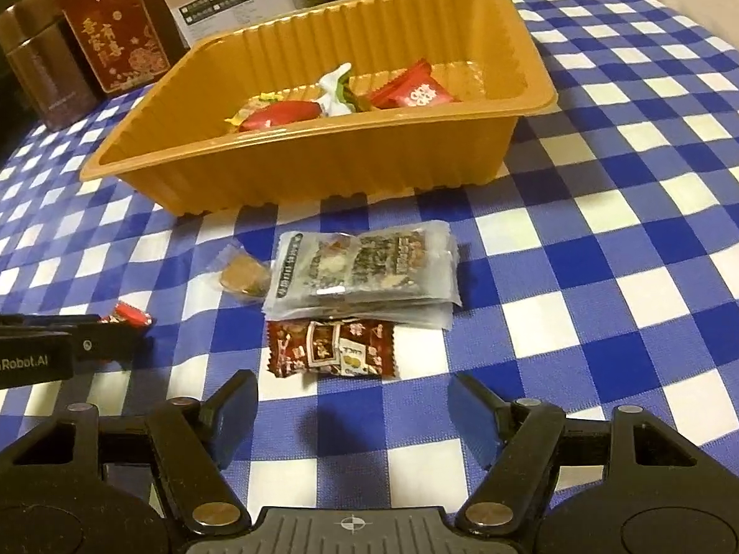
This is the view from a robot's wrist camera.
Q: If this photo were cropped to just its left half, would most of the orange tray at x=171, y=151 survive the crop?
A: yes
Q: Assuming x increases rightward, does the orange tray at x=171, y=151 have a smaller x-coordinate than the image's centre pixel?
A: yes
